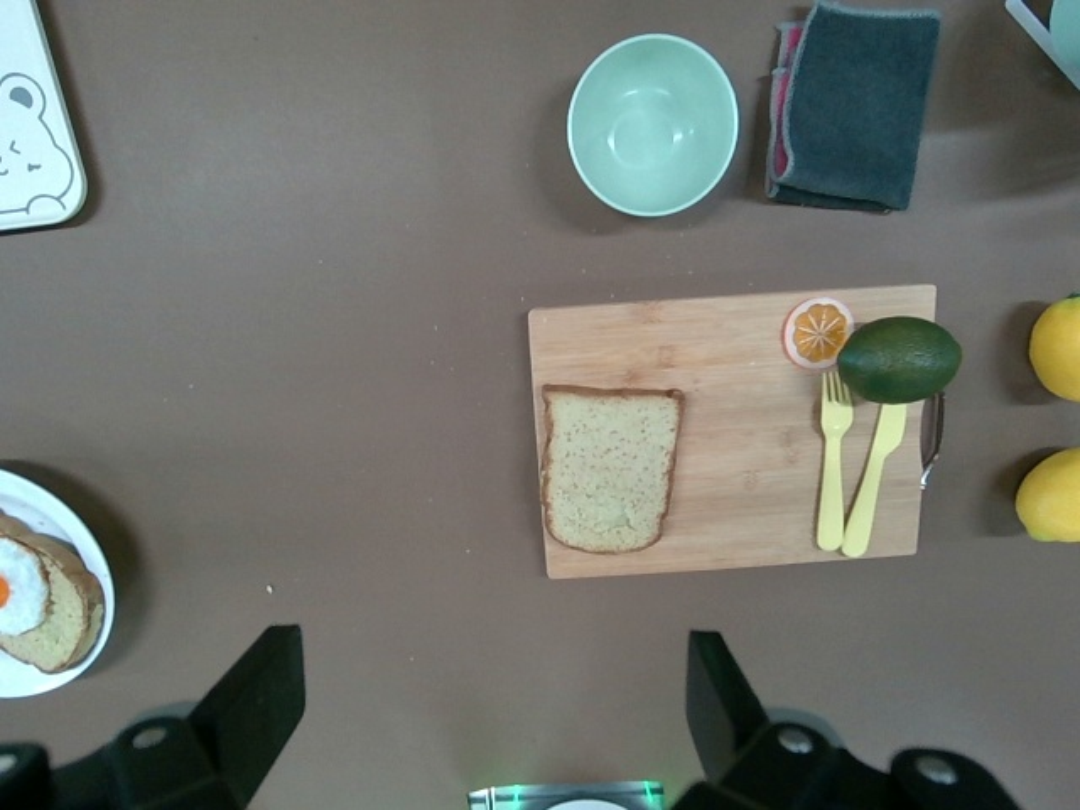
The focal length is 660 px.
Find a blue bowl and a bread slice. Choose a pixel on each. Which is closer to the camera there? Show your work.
Blue bowl: at (653, 110), depth ≈ 49.1 cm
Bread slice: at (610, 448), depth ≈ 55.4 cm
Comparison: 49.1 < 55.4
Closer: blue bowl
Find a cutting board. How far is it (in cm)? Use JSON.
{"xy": [748, 471], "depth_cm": 55.8}
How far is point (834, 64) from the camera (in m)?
0.476
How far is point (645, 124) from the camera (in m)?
0.495
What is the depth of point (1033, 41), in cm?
49.0
